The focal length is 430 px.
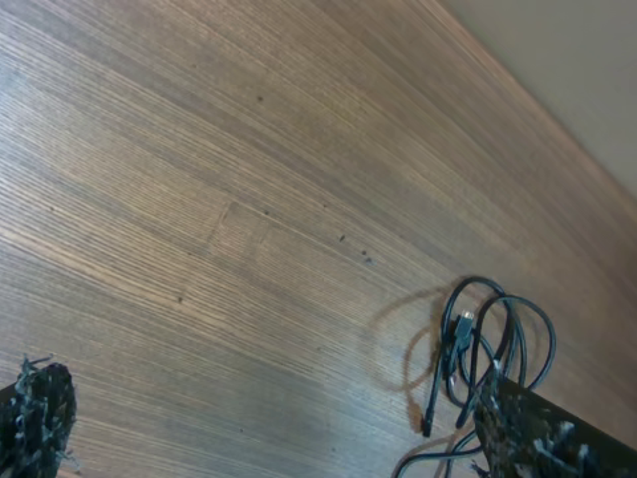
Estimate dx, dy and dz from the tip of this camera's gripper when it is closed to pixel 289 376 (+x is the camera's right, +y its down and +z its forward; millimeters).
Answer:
(-15, 80, 263)

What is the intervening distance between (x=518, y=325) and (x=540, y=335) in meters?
0.043

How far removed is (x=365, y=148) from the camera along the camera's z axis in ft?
1.290

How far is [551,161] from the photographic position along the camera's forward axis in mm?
524

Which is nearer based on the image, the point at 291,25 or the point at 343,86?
the point at 291,25

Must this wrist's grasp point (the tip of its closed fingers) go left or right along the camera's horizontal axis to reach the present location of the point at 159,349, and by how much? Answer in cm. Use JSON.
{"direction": "left", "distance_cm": 10.7}

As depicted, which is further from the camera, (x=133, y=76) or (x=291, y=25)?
(x=291, y=25)

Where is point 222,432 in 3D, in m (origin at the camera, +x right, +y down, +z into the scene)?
(-0.075, 0.150, 0.328)

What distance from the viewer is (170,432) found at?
1.012ft

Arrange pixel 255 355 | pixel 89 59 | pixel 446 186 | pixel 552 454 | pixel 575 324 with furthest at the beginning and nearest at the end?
pixel 575 324
pixel 446 186
pixel 255 355
pixel 89 59
pixel 552 454

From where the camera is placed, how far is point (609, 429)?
590mm

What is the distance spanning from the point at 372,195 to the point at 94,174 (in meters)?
0.232

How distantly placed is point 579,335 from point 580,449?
56.8 cm

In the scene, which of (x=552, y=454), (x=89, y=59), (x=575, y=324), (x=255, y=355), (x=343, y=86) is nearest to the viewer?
(x=552, y=454)

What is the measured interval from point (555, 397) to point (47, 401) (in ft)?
1.917

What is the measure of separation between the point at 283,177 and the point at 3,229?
0.660ft

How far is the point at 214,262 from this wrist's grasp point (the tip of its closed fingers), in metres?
0.240

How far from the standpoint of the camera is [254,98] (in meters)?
0.339

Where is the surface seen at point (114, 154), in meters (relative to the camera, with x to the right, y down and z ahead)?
(-0.142, -0.059, 0.288)

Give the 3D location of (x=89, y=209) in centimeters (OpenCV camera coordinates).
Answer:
(-15.6, -2.0, 28.0)

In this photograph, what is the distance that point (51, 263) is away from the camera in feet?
0.880

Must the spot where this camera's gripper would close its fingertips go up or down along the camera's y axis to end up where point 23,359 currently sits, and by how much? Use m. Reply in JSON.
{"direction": "down", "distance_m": 0.044}

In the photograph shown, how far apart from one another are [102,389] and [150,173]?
0.155 metres

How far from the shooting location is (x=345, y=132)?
0.382 metres

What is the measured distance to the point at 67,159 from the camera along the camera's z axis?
27.3cm

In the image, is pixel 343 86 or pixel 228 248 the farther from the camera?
pixel 343 86

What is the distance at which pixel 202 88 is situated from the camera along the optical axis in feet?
1.045
